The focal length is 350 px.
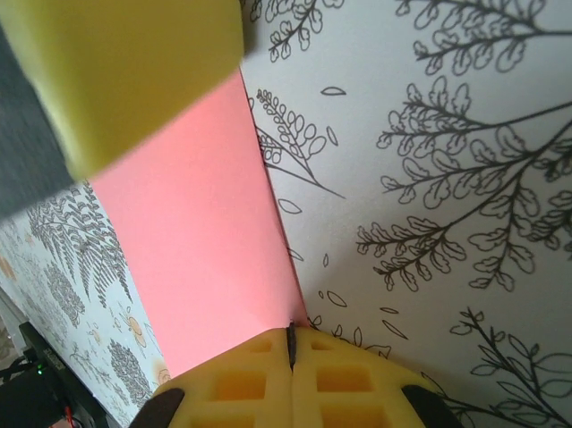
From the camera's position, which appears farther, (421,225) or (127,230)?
(127,230)

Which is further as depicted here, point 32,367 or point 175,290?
point 32,367

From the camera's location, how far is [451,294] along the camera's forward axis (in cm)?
6.1

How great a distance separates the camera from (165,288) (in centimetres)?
13.5

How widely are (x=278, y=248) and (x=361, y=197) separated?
2.7 cm

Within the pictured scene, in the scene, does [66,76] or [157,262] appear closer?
[66,76]

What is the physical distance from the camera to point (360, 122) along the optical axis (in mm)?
62

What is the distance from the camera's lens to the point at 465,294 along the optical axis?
0.06 m

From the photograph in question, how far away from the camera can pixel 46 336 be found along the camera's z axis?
367 mm

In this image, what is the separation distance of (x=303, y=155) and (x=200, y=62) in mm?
26

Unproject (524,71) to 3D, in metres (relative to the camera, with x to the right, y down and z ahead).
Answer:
(0.031, -0.018, 0.045)

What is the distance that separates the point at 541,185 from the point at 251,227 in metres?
0.06

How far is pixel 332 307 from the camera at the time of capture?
8.2 cm

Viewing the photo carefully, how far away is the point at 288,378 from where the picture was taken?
0.07 metres

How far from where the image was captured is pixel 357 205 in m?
0.07

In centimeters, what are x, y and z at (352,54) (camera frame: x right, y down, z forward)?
(1.1, -2.7, 5.8)

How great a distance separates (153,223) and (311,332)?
6.9 cm

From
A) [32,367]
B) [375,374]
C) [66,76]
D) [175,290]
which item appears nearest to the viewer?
[66,76]

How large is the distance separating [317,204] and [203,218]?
4.1 centimetres

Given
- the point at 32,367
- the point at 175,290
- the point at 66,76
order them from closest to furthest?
the point at 66,76 < the point at 175,290 < the point at 32,367

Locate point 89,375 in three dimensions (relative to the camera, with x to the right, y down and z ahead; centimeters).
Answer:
(-16.6, 13.7, 29.4)

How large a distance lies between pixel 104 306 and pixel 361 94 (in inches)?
7.68

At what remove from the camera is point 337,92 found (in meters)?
0.06
